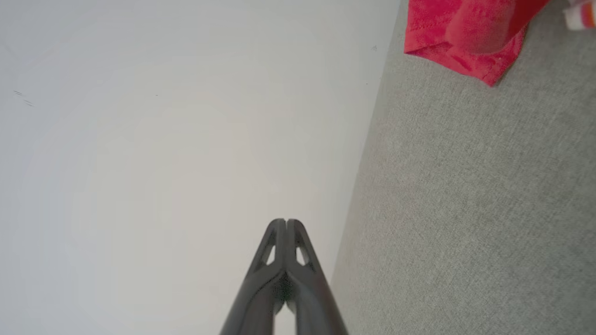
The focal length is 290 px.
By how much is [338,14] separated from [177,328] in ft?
2.671

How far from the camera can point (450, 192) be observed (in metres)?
0.207

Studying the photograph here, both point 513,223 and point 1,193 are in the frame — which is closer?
point 513,223

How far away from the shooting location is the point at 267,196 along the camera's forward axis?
615 millimetres

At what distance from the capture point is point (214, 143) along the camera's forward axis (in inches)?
22.82

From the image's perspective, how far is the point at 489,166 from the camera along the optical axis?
0.575 feet

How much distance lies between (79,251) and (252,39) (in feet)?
1.978

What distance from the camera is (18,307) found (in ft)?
2.137

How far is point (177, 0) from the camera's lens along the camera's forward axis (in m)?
0.490

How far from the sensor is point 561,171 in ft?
0.443

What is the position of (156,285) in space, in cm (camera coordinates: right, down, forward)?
(-34.4, 28.6, 67.0)

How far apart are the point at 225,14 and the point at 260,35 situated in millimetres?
70

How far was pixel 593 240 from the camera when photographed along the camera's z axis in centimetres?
11.9

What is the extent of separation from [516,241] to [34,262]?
88.4 cm

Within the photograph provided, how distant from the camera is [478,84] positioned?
19.0 cm

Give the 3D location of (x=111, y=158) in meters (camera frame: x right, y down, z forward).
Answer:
(-0.380, -0.019, 0.565)

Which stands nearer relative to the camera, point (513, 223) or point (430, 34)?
point (513, 223)

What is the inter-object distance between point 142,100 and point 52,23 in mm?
193

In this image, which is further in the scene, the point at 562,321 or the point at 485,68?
the point at 485,68

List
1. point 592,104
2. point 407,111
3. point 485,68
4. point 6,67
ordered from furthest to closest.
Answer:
point 6,67 → point 407,111 → point 485,68 → point 592,104

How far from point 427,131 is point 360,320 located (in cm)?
24.8

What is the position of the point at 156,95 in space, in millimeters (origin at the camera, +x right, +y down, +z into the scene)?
(-269, -138, 539)

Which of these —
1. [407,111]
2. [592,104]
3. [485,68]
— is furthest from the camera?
[407,111]
